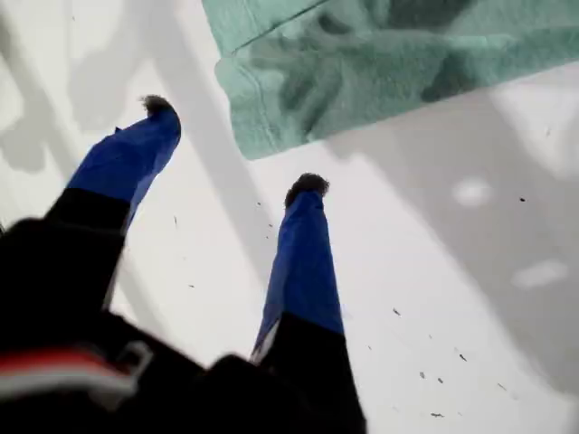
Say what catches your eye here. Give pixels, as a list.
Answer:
- tshirt (362,73)

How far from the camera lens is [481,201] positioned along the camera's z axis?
0.569 feet

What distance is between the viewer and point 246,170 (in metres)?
0.231

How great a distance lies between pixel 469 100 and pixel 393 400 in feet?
0.568

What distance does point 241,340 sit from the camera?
307 millimetres

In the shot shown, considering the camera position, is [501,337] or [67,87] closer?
[501,337]

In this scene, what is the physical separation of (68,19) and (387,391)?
27.4 centimetres

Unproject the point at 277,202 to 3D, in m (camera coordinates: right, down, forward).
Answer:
(-0.005, -0.008, 0.230)

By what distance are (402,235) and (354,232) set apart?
0.078 ft

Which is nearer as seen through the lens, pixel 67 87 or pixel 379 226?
pixel 379 226

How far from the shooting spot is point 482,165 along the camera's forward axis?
0.167 m

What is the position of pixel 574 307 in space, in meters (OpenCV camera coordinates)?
(0.111, 0.035, 0.173)

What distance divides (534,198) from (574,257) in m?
0.027

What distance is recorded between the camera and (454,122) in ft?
0.541

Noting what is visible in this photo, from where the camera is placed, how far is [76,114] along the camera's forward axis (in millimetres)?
287

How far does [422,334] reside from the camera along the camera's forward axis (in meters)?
0.219

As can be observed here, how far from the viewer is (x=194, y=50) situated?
0.689 feet

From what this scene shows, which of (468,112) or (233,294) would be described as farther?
(233,294)
